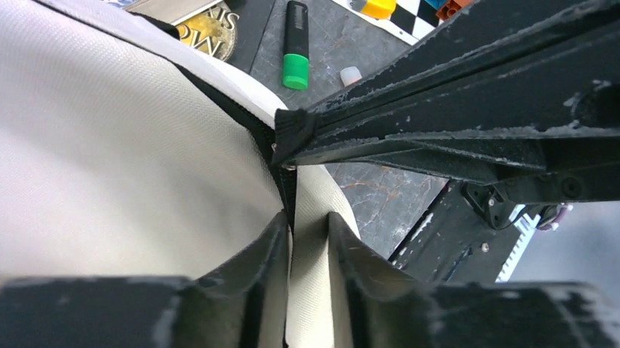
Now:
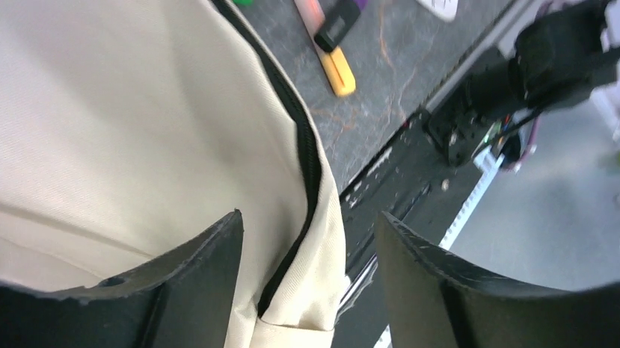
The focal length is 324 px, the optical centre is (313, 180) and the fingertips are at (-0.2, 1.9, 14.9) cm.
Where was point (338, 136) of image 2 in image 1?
[384, 204]
